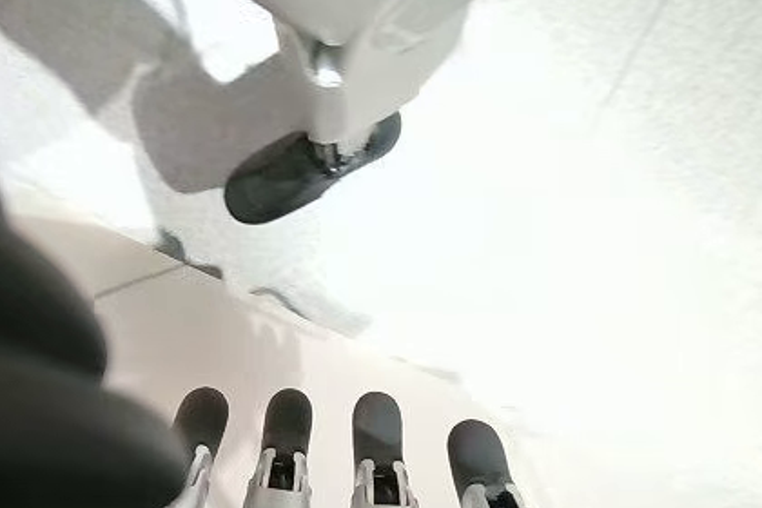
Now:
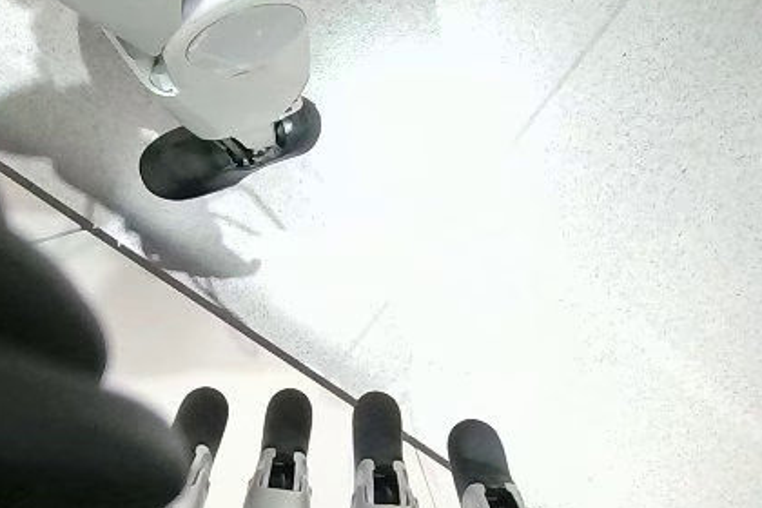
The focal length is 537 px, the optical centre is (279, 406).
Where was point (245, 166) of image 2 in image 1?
[332, 175]
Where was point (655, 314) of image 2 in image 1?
out of view
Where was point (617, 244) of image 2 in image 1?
[745, 179]
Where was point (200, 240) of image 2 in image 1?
[288, 260]
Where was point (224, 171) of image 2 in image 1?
[312, 183]
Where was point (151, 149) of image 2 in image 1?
[232, 177]
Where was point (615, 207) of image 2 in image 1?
[735, 140]
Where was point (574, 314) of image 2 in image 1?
[709, 264]
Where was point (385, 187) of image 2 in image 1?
[475, 168]
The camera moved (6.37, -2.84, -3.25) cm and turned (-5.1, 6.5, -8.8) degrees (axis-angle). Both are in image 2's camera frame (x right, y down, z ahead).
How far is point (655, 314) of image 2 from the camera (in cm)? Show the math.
In image 1: out of view, so can't triangulate
Depth: about 63.7 cm
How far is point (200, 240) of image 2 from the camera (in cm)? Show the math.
In image 1: (288, 260)
Lens distortion: small
Without the rotation = (288, 260) rotated by (5.1, -6.5, 8.8) degrees = (253, 205)
Parallax in x = 253 - 200 = 53 px
Pixels from centre = 253 - 279 = -26 px
Depth = (focal length * move right - pixels from centre * move ahead) / parallax = (537 * 6.37 - (-26) * (-3.25)) / 53 = (3420.69 - 84.5) / 53 = 3336.19 / 53 = 62.9 cm
